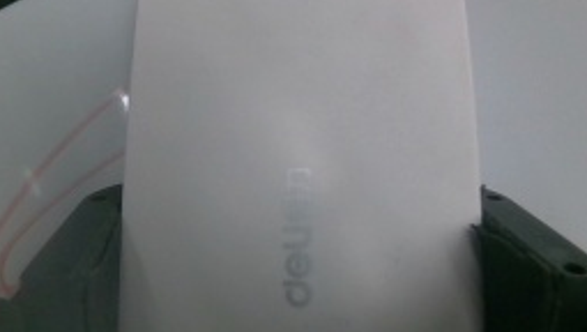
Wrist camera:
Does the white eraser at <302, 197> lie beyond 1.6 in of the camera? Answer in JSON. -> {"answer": true}
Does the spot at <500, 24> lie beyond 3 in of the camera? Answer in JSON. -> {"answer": true}
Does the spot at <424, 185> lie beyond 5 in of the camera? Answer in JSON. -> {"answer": false}
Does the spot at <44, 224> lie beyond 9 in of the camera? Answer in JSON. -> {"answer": false}
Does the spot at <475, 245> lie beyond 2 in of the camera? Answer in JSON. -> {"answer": true}
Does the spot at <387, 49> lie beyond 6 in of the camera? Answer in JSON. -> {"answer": false}
